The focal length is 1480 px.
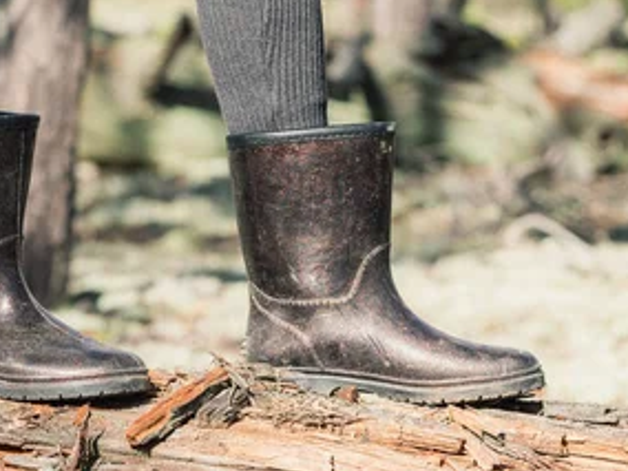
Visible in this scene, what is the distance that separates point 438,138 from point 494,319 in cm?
424

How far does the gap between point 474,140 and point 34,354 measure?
26.2 feet

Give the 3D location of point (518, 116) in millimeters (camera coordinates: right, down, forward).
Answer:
(1438, -840, 10298)

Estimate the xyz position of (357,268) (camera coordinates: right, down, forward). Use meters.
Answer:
(0.08, 0.06, 2.58)

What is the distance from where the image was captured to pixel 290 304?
2585mm

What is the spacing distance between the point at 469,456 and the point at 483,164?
801 centimetres

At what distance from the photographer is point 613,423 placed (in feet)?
7.93

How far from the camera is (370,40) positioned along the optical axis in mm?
10530

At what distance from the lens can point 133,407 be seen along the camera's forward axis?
8.05 feet

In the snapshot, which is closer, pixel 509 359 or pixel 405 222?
pixel 509 359

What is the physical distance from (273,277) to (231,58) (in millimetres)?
388

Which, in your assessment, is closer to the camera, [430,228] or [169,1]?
[430,228]

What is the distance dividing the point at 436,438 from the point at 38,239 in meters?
4.14

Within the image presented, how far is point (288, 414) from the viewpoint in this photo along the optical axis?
2.39 m

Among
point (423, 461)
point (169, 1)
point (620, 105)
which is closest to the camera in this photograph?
point (423, 461)

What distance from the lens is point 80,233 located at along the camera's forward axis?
8.45 metres

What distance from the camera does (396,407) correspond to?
8.11 ft

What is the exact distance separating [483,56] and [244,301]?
444 centimetres

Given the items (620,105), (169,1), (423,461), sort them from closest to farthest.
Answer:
(423,461), (620,105), (169,1)

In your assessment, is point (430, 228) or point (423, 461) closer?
point (423, 461)

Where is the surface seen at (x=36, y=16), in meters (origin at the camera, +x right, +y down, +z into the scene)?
(-1.12, -0.89, 6.04)

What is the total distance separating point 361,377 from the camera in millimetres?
2549

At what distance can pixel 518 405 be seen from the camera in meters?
2.54
